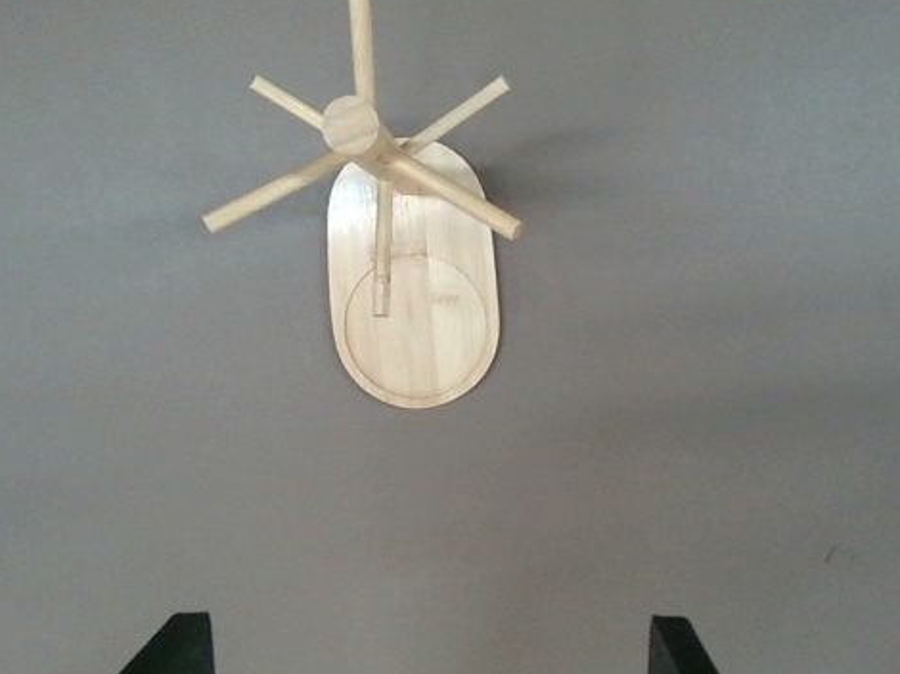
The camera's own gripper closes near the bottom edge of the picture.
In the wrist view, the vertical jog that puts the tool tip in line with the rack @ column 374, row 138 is 15 cm up.
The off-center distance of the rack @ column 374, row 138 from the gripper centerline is 3 cm left.
